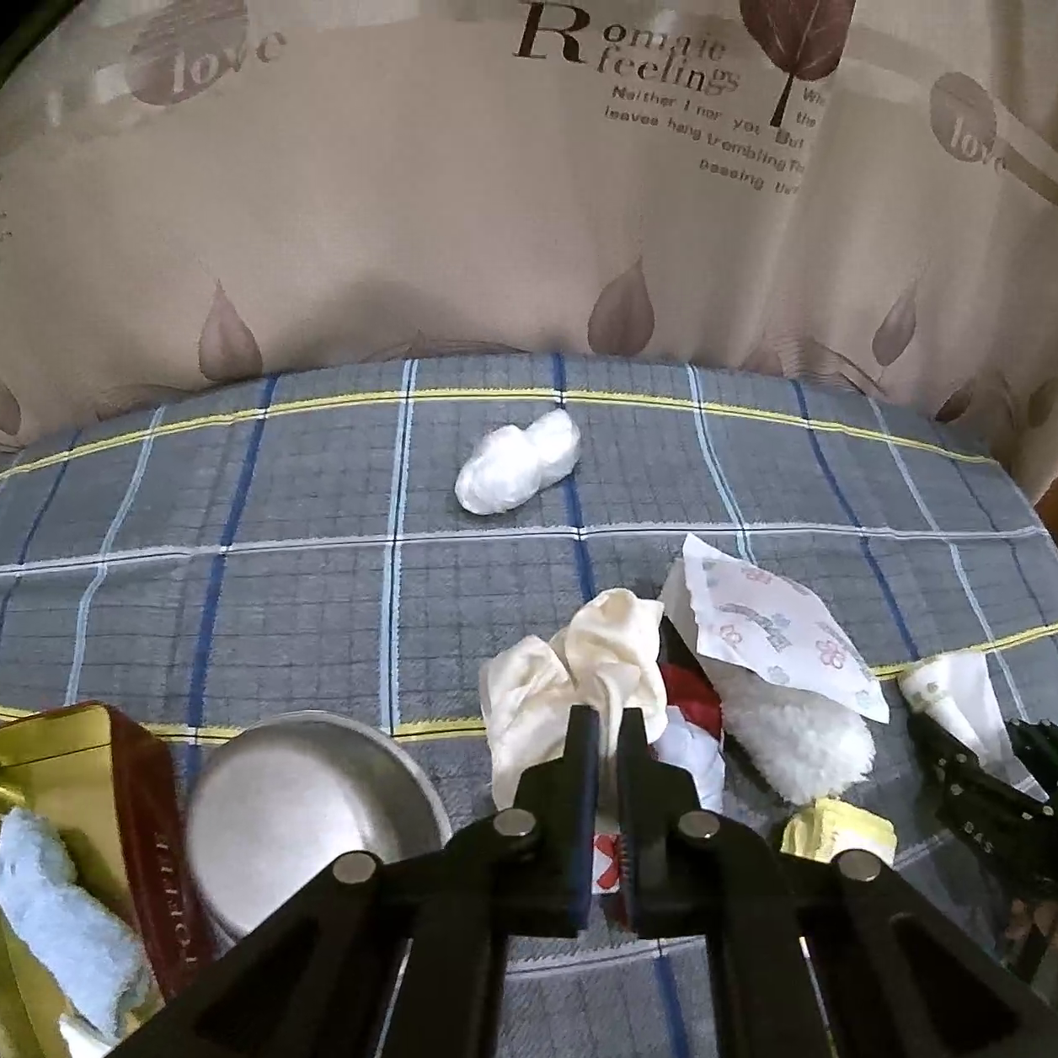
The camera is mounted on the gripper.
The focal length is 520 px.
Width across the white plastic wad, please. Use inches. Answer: approximately 1.7 inches
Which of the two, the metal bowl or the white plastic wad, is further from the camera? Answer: the white plastic wad
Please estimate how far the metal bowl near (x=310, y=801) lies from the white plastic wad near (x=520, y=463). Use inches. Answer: approximately 7.6 inches
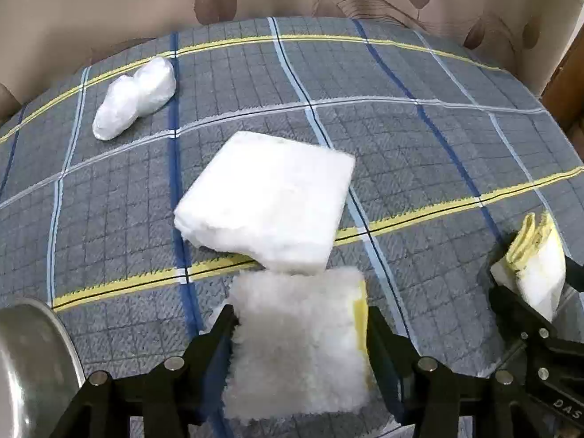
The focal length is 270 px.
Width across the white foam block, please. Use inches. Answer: approximately 2.9 inches
